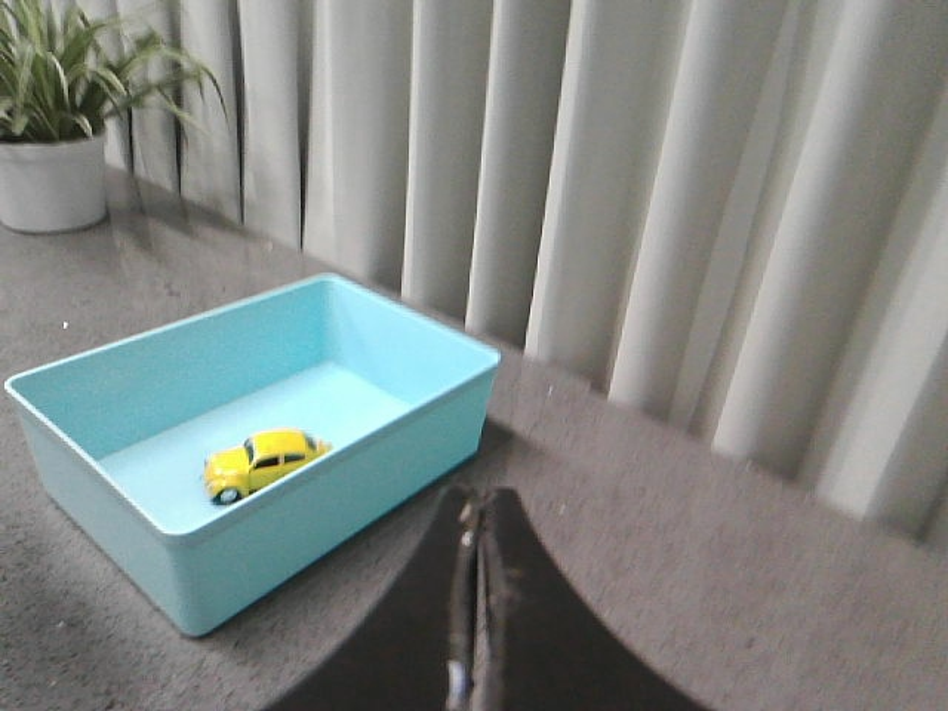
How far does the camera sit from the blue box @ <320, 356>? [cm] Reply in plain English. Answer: 78.8 centimeters.
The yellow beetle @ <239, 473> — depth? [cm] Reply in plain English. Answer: Estimated at 59.0 centimeters.
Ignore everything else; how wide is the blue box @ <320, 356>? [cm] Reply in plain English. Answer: Just about 32.2 centimeters.
